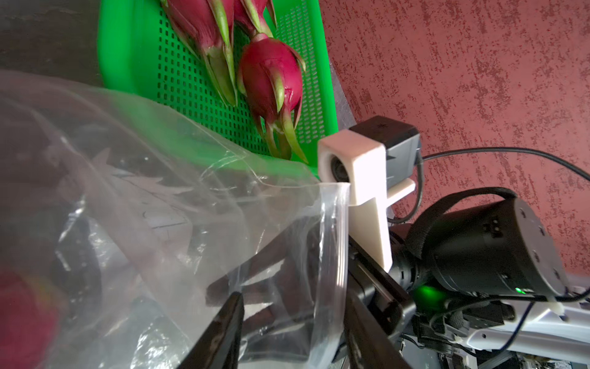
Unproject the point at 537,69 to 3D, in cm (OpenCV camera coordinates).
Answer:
(49.2, -21.4, 41.7)

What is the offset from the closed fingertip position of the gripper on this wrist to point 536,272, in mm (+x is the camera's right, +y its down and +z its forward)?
(138, -3, 22)

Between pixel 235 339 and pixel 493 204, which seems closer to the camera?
pixel 235 339

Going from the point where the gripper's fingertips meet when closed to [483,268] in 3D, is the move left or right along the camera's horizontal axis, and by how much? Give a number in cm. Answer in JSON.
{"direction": "right", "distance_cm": 12.5}

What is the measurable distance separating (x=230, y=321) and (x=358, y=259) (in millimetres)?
90

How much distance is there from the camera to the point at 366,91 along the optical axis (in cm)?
61.3

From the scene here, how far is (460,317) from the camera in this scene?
7.62 inches

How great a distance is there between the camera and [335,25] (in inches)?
23.32

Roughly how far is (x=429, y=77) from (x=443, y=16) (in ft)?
0.38

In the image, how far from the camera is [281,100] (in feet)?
0.86

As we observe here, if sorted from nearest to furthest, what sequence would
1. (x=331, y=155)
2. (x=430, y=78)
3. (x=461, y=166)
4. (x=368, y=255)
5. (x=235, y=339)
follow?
(x=235, y=339) → (x=331, y=155) → (x=368, y=255) → (x=430, y=78) → (x=461, y=166)

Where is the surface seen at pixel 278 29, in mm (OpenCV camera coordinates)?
(-27, -273, 392)

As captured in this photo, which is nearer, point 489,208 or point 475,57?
point 489,208

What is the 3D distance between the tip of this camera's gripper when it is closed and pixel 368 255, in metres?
0.07

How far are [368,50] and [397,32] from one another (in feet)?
0.25

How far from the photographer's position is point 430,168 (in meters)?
0.59

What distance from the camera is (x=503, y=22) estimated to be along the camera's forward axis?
41.7cm

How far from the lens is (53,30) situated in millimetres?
186

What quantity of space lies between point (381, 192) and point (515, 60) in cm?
57.7

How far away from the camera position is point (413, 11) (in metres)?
0.49

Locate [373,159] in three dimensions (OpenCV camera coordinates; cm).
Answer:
(3.8, -1.1, 9.8)

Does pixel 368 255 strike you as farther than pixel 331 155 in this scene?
Yes

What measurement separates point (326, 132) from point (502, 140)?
47.3 cm

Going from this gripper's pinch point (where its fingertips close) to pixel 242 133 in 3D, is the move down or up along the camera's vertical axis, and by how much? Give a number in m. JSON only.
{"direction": "up", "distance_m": 0.119}

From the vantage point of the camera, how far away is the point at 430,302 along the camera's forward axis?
199 millimetres

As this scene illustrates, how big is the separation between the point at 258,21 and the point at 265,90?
11.7 centimetres

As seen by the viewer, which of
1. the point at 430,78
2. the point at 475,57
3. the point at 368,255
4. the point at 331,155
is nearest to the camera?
the point at 331,155
